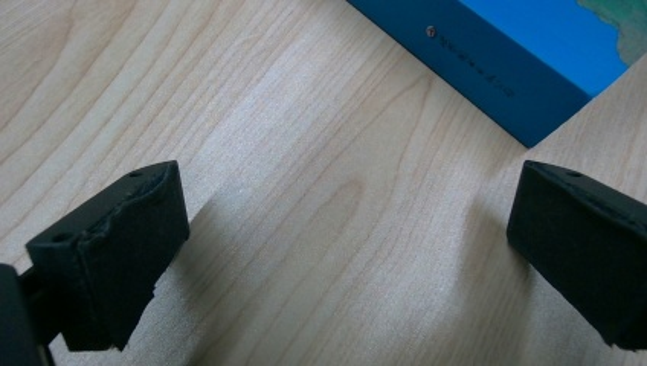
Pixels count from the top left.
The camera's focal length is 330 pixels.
**Question:** How far back from the lens is point (502, 343)? Answer in inches. Use a full sentence.
**Answer:** Looking through the camera, point (502, 343) is about 3.3 inches away.

**Question:** Does point (333, 25) appear deeper in the image than point (366, 215)?
**Answer:** yes

**Question:** I wonder if point (162, 348) is further away from the camera than point (148, 138).
**Answer:** no

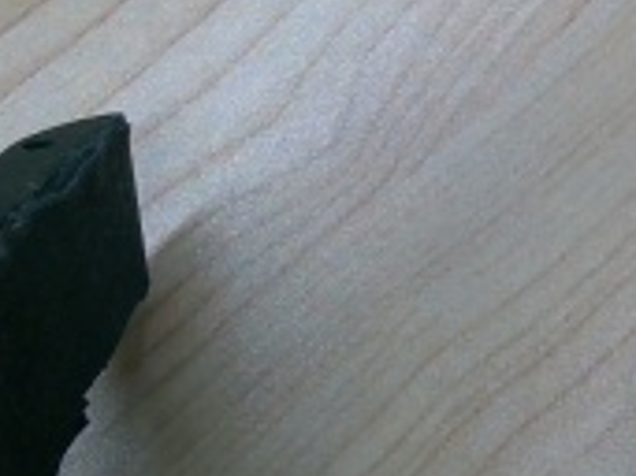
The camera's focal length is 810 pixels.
**Question:** How far back from the lens is point (600, 269)? Answer in inches. Use a full sentence.
**Answer:** Looking through the camera, point (600, 269) is about 3.9 inches away.

**Question:** Does point (366, 436) appear deeper in the image than point (27, 13)?
**Answer:** no

**Question:** I wonder if point (72, 291) is further away from the camera than point (358, 132).
**Answer:** no

